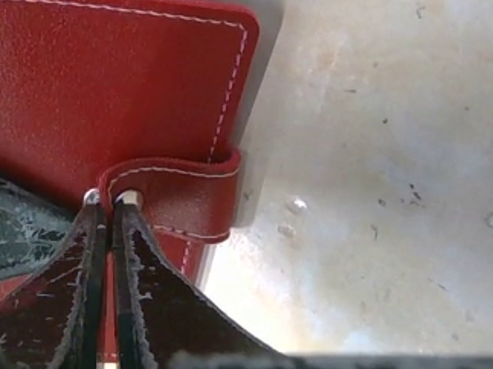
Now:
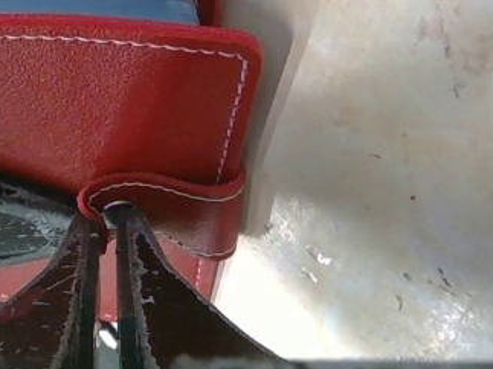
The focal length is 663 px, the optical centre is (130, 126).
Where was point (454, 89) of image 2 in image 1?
[417, 12]
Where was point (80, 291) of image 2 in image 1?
on the gripper
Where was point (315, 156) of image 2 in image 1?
[296, 107]
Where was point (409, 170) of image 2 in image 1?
[382, 96]
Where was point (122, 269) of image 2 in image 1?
on the gripper
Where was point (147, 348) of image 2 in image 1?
on the gripper
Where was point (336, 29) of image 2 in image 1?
out of view
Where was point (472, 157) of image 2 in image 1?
[435, 69]
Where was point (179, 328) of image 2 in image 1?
on the gripper
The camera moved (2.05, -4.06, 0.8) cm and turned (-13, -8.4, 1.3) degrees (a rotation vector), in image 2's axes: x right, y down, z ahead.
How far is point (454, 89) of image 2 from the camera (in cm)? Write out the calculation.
Match in image 1: (417, 12)
Lens distortion: small
Without the rotation = (417, 12) rotated by (13, 8.4, -1.3) degrees = (564, -179)
Shift in y = -179 - 89 = -268 px
Pixels from centre = -179 - 126 = -305 px
Depth = (focal length × move down - pixels from centre × move ahead) / shift = (663 × (-4.06) - (-305) × 0.8) / (-268) = (-2691.78 - (-244)) / (-268) = -2447.78 / (-268) = 9.1 cm
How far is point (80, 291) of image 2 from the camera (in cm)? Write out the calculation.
Match in image 1: it moves with the camera, so can't triangulate
Depth by eye ≈ 9.4 cm
